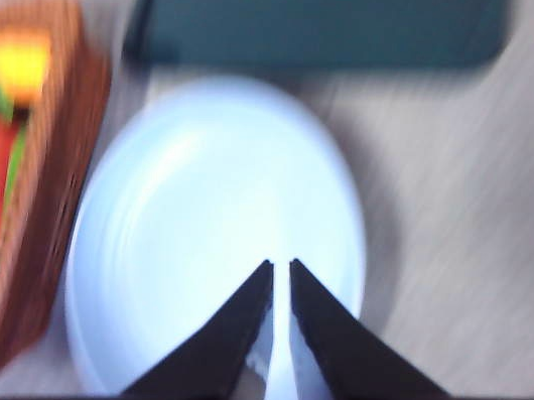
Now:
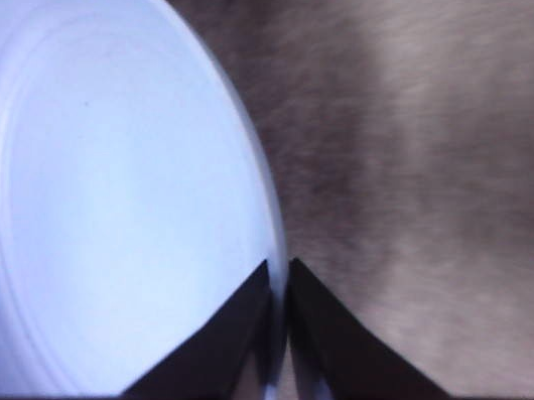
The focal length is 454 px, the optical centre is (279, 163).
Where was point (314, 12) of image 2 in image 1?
[393, 109]
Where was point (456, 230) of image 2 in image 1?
[494, 263]
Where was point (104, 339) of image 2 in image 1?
hidden
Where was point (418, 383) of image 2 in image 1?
on the gripper
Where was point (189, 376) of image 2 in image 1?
on the gripper
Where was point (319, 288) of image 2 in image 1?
on the gripper
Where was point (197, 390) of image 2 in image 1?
on the gripper
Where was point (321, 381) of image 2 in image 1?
on the gripper
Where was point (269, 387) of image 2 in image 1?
on the gripper
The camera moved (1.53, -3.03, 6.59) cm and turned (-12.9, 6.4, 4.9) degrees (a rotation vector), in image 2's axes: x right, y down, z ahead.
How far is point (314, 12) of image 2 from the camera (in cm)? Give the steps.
Same point in image 1: (393, 109)
Lens distortion: small
Corrected for the turn = (393, 109) rotated by (12.9, -6.4, -4.9) degrees = (335, -5)
Shift in x = 335 - 314 = 21 px
Pixels from centre = 335 - 279 = 56 px
Depth = (focal length * move right - pixels from centre * move ahead) / shift = (454 * 1.53 - 56 * 6.59) / 21 = (694.62 - 369.04) / 21 = 325.58 / 21 = 15.5 cm
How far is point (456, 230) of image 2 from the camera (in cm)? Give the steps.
Same point in image 1: (494, 263)
Lens distortion: small
Corrected for the turn = (494, 263) rotated by (12.9, -6.4, -4.9) degrees = (434, 142)
Shift in y = 142 - 230 = -88 px
Pixels from centre = 142 - 163 = -21 px
Depth = (focal length * move down - pixels from centre * move ahead) / shift = (454 * (-3.03) - (-21) * 6.59) / (-88) = (-1375.62 - (-138.39)) / (-88) = -1237.23 / (-88) = 14.1 cm
